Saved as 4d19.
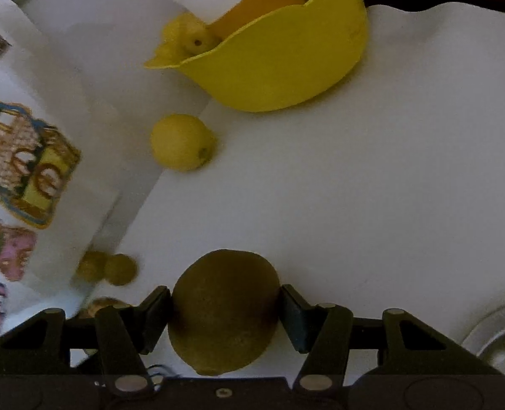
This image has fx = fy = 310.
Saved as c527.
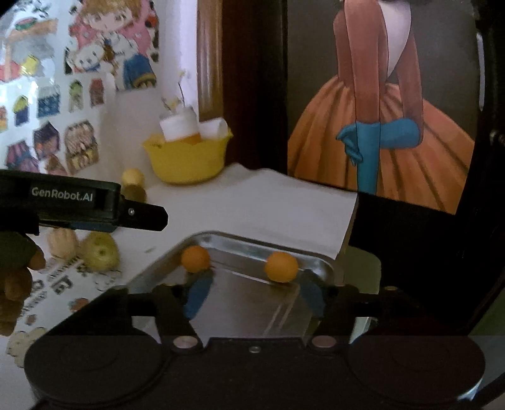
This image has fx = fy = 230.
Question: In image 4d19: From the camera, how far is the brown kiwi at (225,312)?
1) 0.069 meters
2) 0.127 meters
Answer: 2) 0.127 meters

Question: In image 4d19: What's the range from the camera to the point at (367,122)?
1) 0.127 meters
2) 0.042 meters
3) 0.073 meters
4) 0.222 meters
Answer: 4) 0.222 meters

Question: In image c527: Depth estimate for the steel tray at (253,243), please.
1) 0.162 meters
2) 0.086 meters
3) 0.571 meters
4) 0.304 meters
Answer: 4) 0.304 meters

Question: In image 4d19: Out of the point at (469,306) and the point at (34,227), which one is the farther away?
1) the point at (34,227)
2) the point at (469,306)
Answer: 1) the point at (34,227)

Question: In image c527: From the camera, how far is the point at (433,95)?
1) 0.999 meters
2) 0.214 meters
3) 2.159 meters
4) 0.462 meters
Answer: 4) 0.462 meters

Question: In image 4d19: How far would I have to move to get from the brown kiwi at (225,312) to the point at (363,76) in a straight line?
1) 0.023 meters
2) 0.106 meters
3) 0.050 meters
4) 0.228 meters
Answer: 4) 0.228 meters

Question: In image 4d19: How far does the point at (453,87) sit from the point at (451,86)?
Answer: 0.002 meters

